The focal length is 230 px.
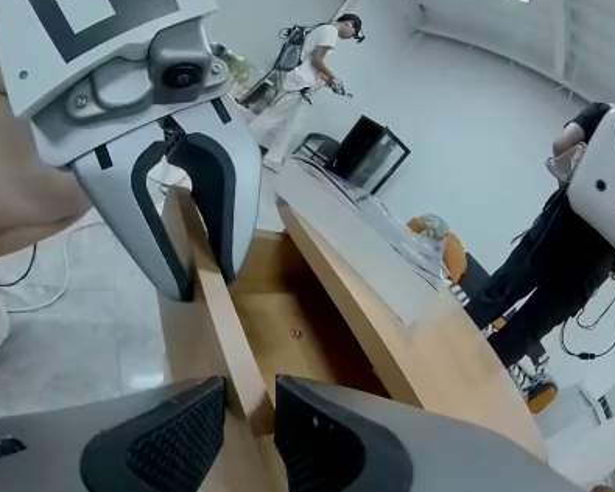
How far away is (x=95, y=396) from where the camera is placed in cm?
27.1

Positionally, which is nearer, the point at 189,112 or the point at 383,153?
the point at 189,112

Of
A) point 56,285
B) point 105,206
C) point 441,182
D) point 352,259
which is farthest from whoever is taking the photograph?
point 441,182

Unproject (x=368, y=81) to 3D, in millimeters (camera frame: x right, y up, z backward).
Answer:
(860, 2092, -2782)

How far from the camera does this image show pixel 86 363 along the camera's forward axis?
0.298 meters

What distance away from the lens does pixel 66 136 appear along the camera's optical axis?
0.218ft

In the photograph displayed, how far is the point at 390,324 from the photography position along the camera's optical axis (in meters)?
0.168

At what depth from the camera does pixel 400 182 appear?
2.654 meters

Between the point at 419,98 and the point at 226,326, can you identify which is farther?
the point at 419,98

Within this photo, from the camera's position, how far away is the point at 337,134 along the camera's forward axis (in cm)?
311.5

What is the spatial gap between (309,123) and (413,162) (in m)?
1.308

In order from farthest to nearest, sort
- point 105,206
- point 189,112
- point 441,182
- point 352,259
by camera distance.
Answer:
point 441,182 > point 352,259 > point 189,112 > point 105,206

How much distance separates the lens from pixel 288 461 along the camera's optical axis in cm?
8.3

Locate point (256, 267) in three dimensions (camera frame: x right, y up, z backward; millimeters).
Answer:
(-57, -23, -258)

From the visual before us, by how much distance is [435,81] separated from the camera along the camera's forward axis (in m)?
2.464

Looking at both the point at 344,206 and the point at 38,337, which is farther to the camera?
the point at 38,337

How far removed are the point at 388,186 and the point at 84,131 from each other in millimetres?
2936

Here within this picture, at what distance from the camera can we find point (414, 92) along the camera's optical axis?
103.03 inches

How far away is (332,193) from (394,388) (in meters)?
0.158

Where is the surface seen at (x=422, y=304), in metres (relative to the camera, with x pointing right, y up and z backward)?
(0.092, -0.044, -0.181)

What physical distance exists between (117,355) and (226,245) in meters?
0.468

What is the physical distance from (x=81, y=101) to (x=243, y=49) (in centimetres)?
284.6

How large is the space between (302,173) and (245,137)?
0.311 ft
